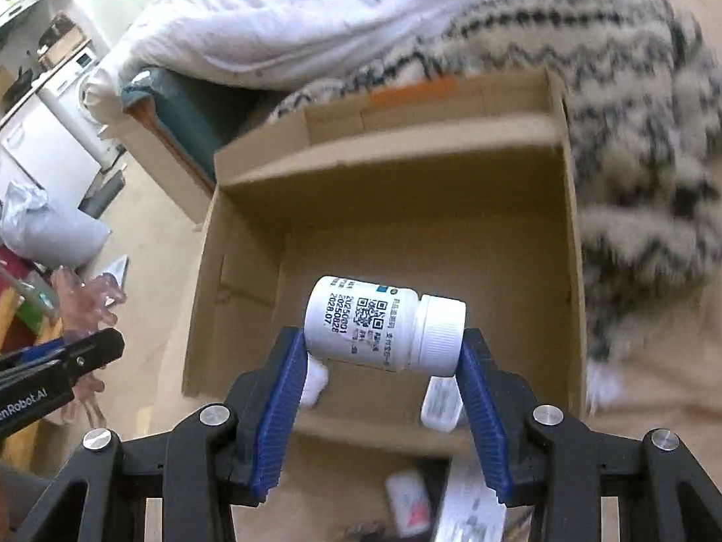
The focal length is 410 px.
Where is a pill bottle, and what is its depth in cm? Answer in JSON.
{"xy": [358, 322], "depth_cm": 11.4}
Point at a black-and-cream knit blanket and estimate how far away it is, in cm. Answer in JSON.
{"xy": [654, 105], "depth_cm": 30.3}
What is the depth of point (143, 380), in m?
1.05
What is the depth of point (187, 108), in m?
0.59
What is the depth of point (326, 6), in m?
0.60
